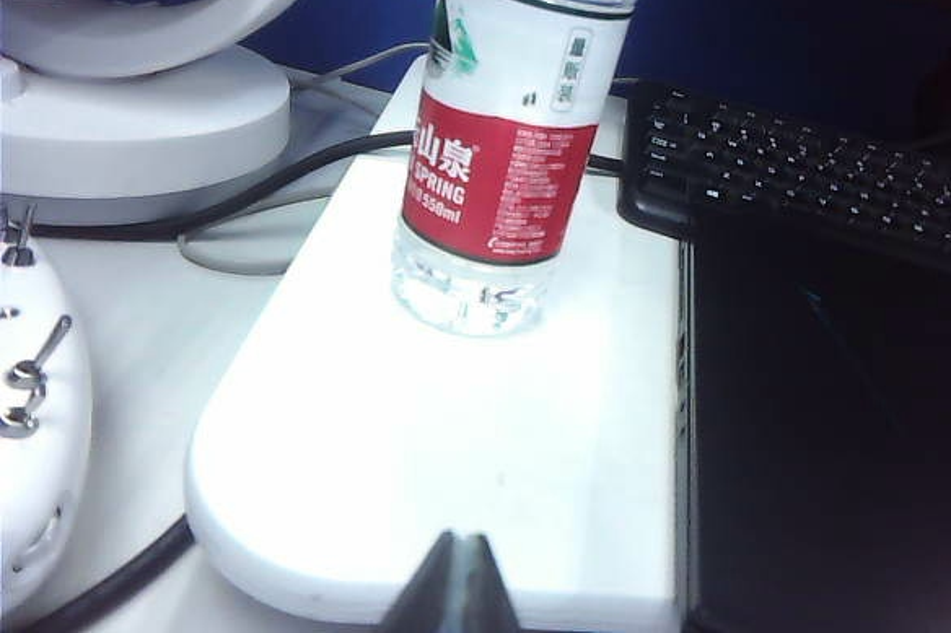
Operator: How far to go forward till I'm level with the white fan seen at (147, 13)?
Robot: 335 millimeters ahead.
Operator: From the wrist camera, does the white fan seen at (147, 13) show up left or right of the gripper?
Robot: Left, as far as I can tell.
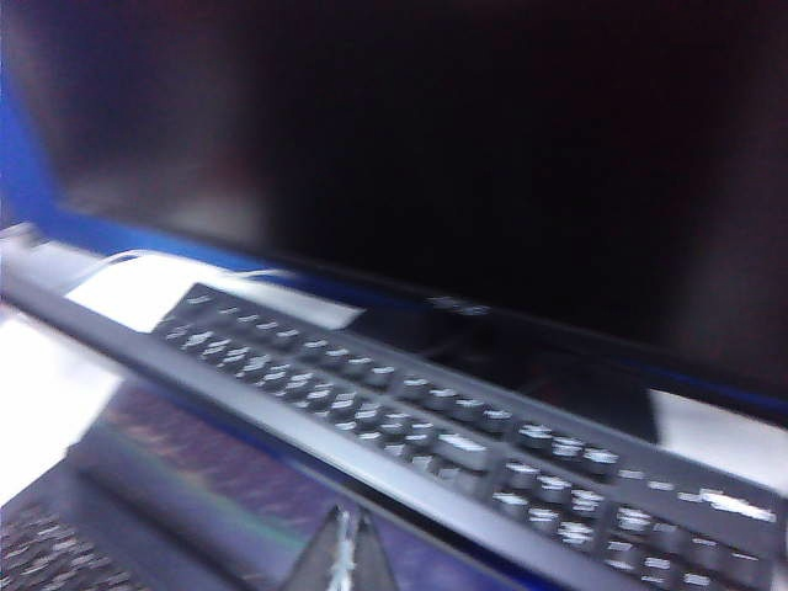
Operator: How far to go forward till I'm level with the separate black keyboard seen at (406, 419)?
Robot: 212 millimeters ahead.
